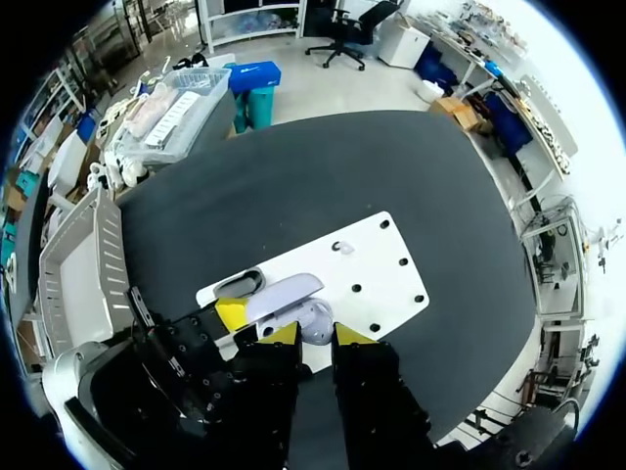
depth of the surface at [414, 353]: 26.0 centimetres
distance from camera to the surface at [300, 409]: 22.2 centimetres
camera-to-surface at [380, 217] distance: 29.3 centimetres
the surface at [408, 266] camera distance: 28.0 centimetres
spatial distance the surface at [188, 354] to the surface at [408, 266]: 28.5 centimetres
the surface at [377, 148] depth: 33.5 centimetres
the surface at [188, 354] depth from viewpoint: 10.6 centimetres
